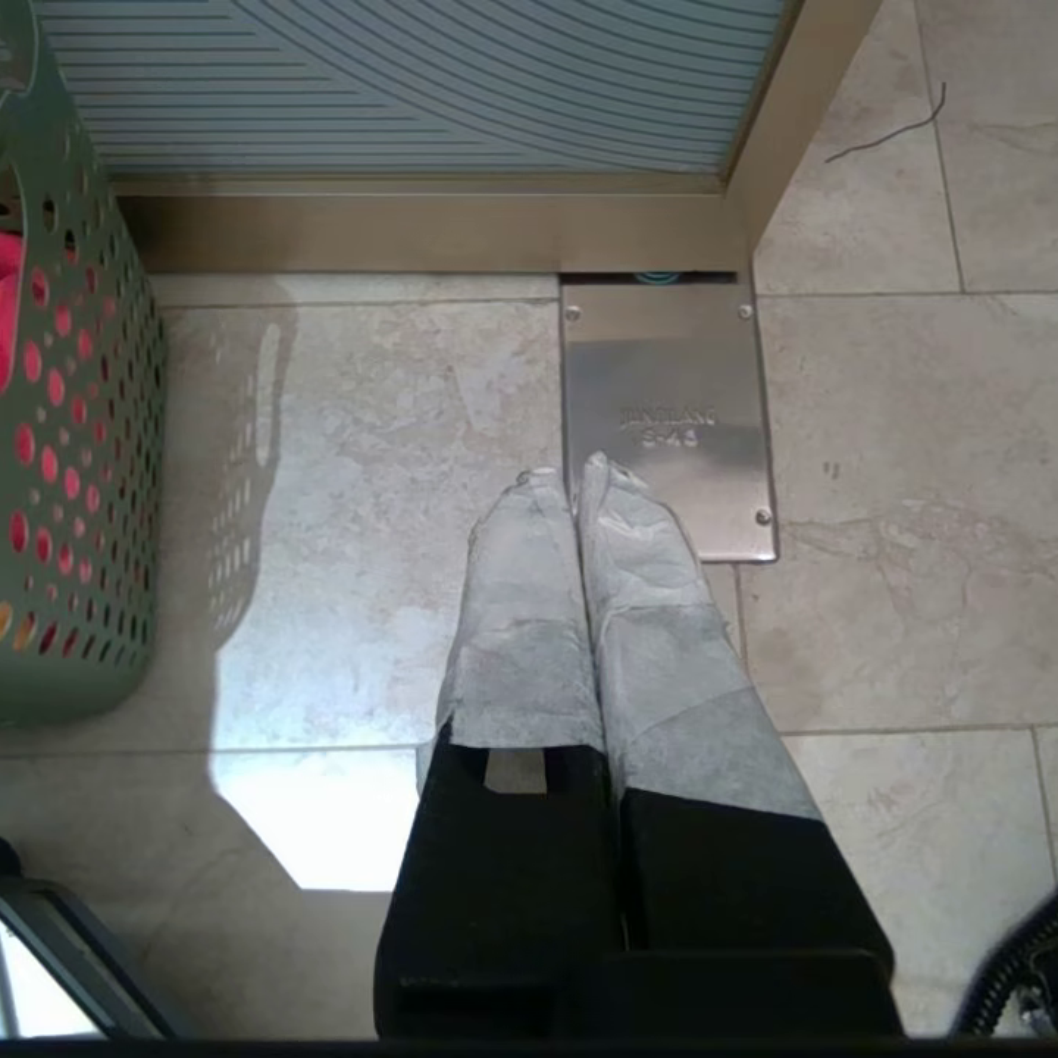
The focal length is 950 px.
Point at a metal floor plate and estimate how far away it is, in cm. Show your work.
Location: (667, 397)
Edges: (562, 420), (767, 416)
Span in the image = sqrt((767 - 562)^2 + (420 - 416)^2) = 205 px
Actual span: about 15.6 cm
Distance = focal length * actual span / span in the image = 950 * 15.6 / 205 = 72.3 cm
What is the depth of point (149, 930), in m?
0.63
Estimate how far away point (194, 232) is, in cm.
69.6
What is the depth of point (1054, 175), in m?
0.77
